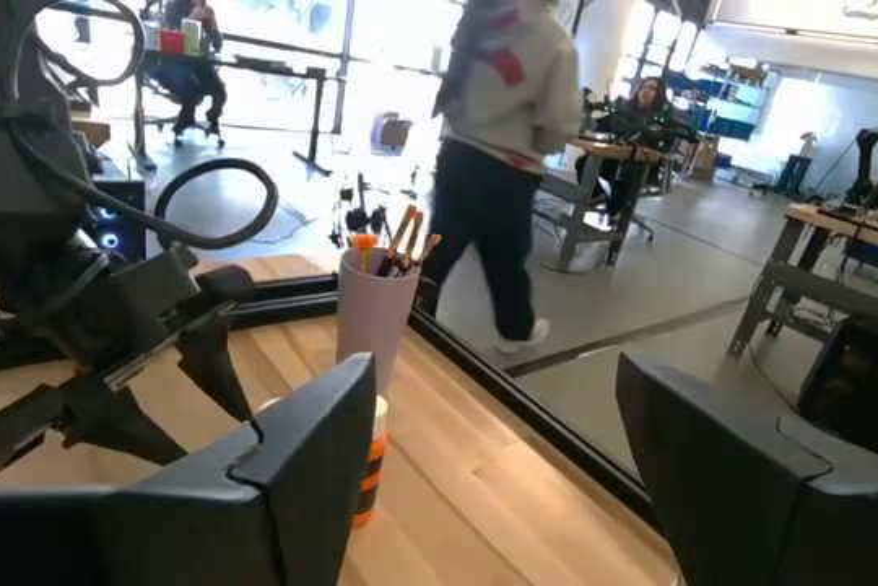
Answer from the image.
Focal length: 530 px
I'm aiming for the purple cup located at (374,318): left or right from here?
Going by the photo, left.
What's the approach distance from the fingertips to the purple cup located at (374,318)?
35.5 centimetres ahead.
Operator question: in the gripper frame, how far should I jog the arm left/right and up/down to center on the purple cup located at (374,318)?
Move the gripper 9.0 centimetres left and 14.3 centimetres down.
